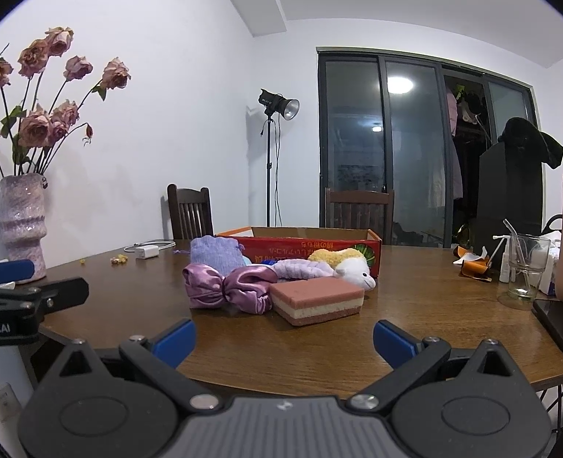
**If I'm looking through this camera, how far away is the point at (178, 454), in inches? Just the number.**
1.4

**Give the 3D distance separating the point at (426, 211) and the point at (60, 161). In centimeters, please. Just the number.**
249.2

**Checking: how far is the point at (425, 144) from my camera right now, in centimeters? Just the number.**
210.5

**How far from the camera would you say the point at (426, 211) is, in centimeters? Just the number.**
217.7

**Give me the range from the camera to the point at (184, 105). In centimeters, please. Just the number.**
123.1

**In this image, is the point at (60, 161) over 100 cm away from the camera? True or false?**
False

